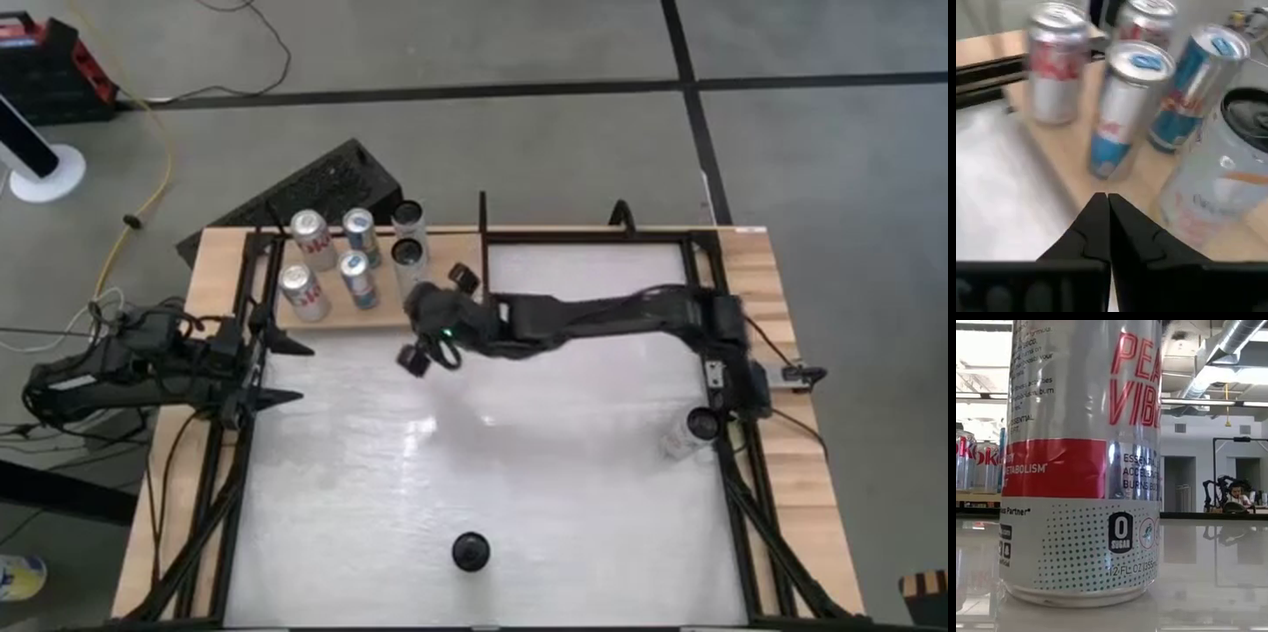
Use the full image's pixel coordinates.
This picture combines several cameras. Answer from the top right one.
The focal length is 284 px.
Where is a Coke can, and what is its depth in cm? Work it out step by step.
Location: (1056, 74)
Edge pixels: (1028, 63), (1087, 63)
Size in the image = 1087 - 1028 = 59 px
Real size ~ 5.9 cm
Depth = focal length * real size / size in the image = 284 * 5.9 / 59 = 28.4 cm
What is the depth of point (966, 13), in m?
2.473
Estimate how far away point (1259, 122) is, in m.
0.152
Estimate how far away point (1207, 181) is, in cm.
17.2
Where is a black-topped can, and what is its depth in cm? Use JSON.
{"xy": [1238, 165], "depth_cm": 14.9}
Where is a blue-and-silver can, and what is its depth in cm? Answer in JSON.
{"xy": [1122, 109], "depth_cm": 22.2}
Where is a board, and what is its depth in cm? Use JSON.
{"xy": [1059, 142], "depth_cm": 33.5}
